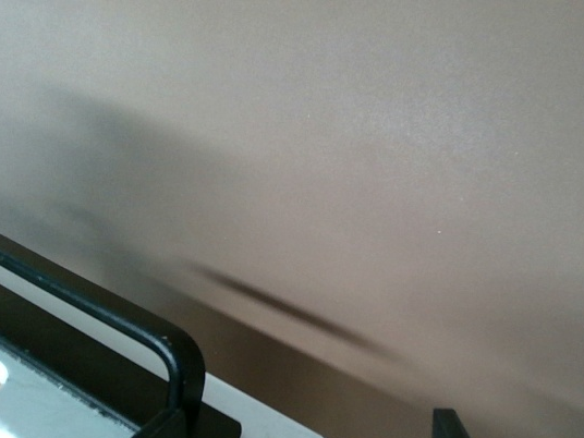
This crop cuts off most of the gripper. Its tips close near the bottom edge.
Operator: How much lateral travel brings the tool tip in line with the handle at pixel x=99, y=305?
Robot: left by 7.0 centimeters
